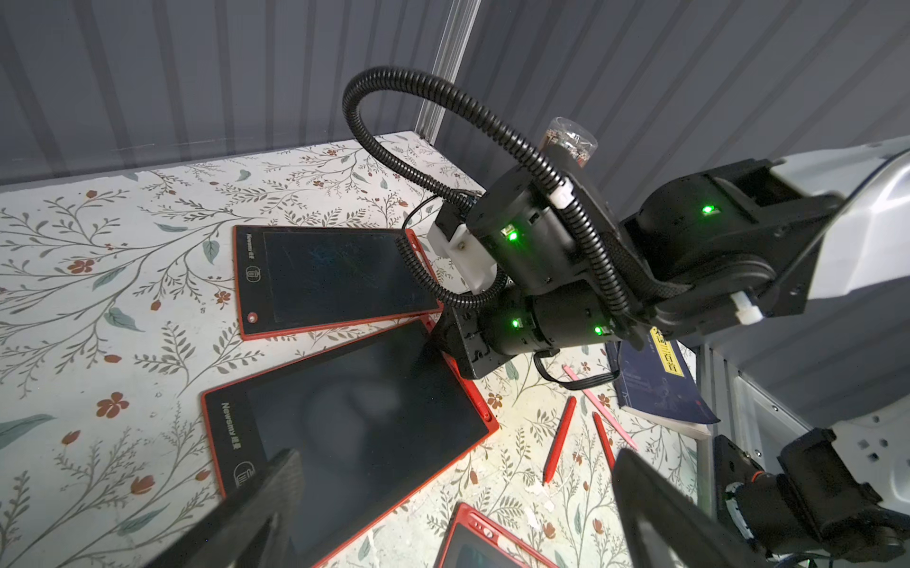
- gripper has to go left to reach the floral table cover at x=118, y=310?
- yep
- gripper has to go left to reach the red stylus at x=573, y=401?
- nope
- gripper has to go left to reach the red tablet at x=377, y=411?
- yep
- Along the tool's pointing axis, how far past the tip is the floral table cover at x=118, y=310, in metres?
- 0.163 metres in the pointing direction.
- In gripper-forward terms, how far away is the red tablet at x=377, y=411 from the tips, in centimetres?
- 14.8 centimetres in the pointing direction.
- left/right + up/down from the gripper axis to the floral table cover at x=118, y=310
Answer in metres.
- The gripper should go 0.277 metres to the left and 0.049 metres down.
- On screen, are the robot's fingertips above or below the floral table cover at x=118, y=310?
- The robot's fingertips appear below the floral table cover at x=118, y=310 in the photo.
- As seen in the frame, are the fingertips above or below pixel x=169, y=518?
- In the frame, the fingertips are above pixel x=169, y=518.
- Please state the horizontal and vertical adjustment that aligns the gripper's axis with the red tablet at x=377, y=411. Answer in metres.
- In the gripper's frame, pointing the fingers straight at the red tablet at x=377, y=411 calls for a shift of 0.070 metres to the left and 0.141 metres down.
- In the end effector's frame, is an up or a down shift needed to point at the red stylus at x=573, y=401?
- To aim directly at the red stylus at x=573, y=401, the end effector must shift, in its own frame, down.
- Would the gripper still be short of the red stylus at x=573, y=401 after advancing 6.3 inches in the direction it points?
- yep
